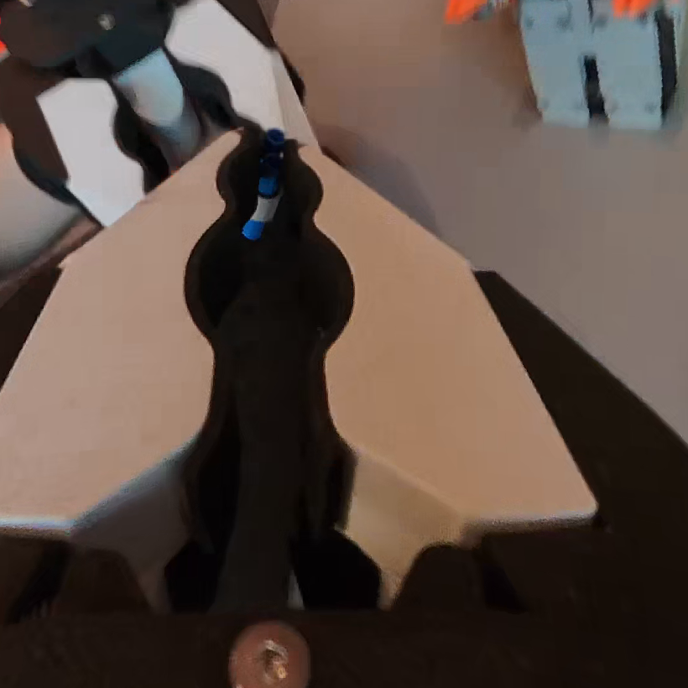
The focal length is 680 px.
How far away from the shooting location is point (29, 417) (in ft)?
0.24

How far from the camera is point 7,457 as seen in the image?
7.1cm

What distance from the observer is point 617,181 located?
1.013 ft

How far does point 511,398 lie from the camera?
0.266 ft

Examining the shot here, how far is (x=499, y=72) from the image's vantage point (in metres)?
0.38

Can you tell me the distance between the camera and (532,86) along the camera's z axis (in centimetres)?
36.0

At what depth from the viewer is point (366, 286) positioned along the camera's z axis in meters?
0.09

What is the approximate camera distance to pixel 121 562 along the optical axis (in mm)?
64

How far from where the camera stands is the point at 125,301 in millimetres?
88
